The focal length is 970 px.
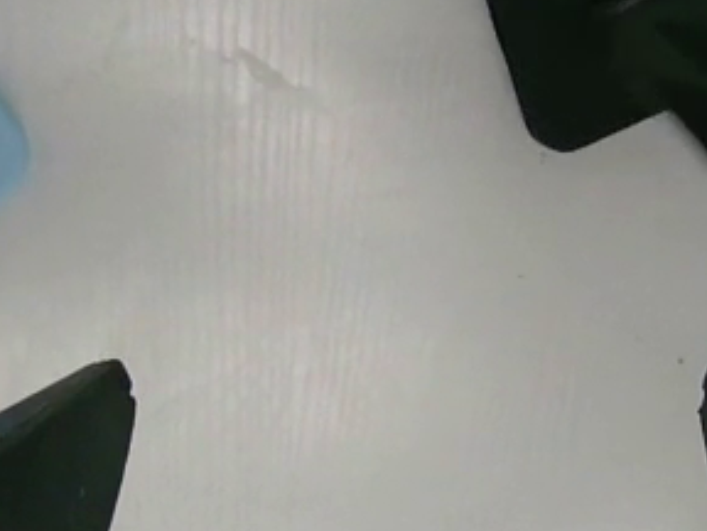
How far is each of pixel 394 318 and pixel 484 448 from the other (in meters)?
0.069

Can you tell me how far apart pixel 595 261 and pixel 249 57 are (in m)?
0.152

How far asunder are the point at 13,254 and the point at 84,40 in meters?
0.066

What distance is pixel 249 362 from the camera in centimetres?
32.4

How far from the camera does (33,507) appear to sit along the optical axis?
0.116 metres

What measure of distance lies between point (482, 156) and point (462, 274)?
4.3 centimetres

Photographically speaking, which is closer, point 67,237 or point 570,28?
point 67,237

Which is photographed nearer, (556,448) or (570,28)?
(570,28)

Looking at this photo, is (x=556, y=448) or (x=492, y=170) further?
(x=556, y=448)

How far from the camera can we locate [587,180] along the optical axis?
351 mm

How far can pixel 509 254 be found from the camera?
1.141 ft

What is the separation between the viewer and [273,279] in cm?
32.0

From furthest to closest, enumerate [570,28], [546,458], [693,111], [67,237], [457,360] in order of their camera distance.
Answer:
[546,458] → [457,360] → [570,28] → [67,237] → [693,111]

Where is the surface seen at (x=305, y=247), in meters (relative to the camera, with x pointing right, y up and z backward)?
(-0.015, 0.006, -0.320)

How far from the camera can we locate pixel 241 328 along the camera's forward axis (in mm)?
321

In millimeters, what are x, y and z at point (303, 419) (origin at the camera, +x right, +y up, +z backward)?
(-17, -53, -337)

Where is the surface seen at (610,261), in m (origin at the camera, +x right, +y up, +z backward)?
(0.099, 0.001, -0.364)

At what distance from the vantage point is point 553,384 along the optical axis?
0.371 m

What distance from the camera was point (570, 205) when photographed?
1.153 feet

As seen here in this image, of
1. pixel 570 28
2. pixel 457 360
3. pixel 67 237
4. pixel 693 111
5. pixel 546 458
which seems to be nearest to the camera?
pixel 693 111

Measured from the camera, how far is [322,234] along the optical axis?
0.321 m

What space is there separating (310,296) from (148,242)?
0.186 ft

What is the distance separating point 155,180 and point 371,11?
0.086 m
